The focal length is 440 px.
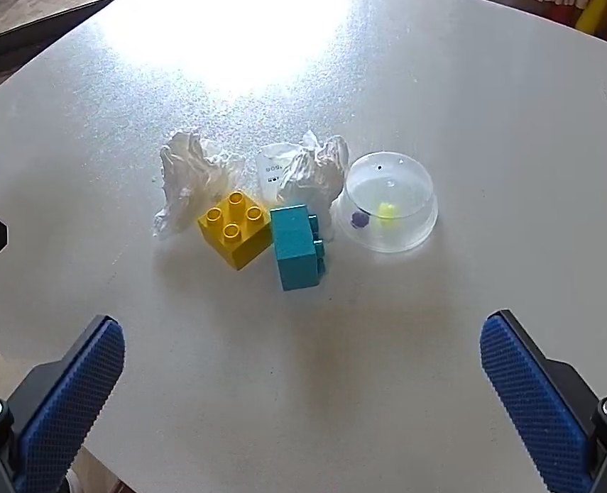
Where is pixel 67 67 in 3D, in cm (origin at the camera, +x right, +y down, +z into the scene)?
(-25.3, -18.4, 38.6)

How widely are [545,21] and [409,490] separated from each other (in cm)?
46.0

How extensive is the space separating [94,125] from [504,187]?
1.040 ft

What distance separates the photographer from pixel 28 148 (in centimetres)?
31.5

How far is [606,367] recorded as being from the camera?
188 mm

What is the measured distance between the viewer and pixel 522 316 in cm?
21.1

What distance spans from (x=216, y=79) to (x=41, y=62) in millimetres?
244

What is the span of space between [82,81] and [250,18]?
183 millimetres

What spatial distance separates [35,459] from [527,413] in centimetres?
10.2

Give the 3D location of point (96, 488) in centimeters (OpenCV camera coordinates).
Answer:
(-31.9, 39.1, 55.7)

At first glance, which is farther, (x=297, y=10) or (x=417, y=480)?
(x=297, y=10)

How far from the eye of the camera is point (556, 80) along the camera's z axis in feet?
1.048

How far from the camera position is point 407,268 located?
9.21 inches

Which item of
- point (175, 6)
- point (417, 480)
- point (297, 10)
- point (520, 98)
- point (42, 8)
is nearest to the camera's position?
point (417, 480)

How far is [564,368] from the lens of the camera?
8.2 cm

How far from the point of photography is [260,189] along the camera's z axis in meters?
0.272

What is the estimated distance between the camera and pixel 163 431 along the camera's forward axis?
0.193m

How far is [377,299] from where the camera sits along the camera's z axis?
225 millimetres

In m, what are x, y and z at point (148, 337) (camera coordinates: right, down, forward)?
(-0.082, 0.050, 0.221)

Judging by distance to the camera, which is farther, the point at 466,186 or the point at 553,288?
the point at 466,186

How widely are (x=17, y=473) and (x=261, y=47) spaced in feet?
1.246

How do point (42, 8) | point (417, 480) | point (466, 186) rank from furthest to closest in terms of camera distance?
point (42, 8), point (466, 186), point (417, 480)

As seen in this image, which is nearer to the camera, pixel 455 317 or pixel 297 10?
pixel 455 317
